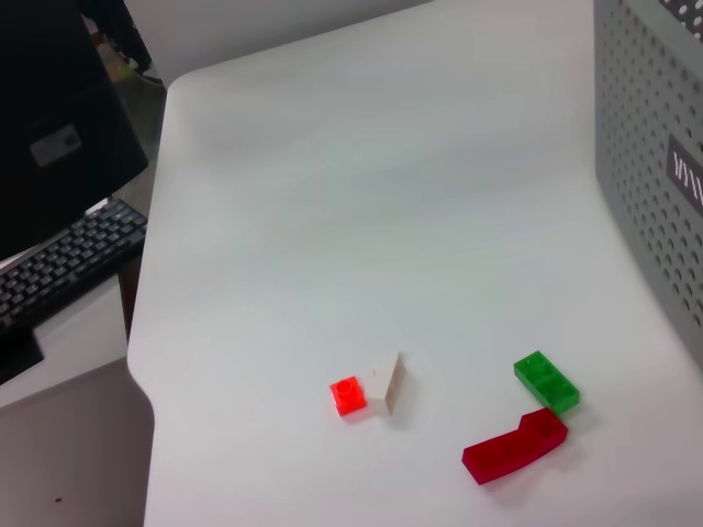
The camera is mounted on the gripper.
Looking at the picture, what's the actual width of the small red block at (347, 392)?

About 15 millimetres, judging by the image.

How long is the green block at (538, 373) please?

I make the green block at (538, 373) about 32 millimetres.

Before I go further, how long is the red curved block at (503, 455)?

My estimate is 48 millimetres.

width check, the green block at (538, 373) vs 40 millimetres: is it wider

nope

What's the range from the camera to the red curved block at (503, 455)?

Maybe 306 millimetres.

